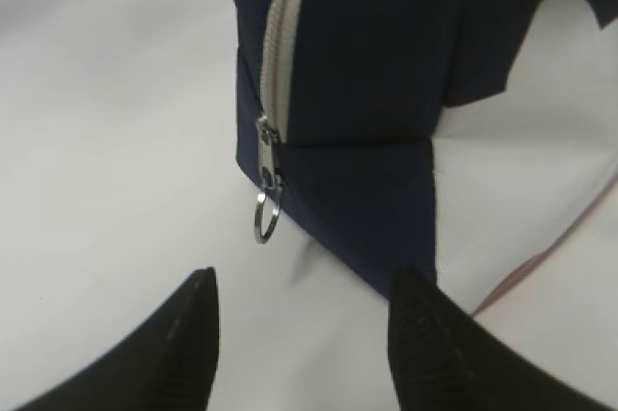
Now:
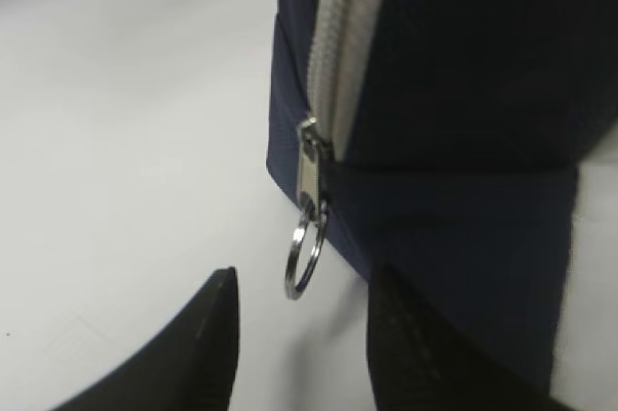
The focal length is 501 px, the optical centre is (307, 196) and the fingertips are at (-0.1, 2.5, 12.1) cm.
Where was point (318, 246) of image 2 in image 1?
[277, 210]
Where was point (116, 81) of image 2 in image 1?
[107, 92]
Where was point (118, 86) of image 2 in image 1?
[109, 96]
